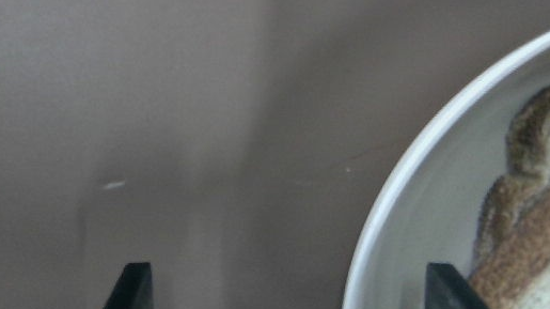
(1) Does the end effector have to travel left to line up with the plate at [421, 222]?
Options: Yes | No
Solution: No
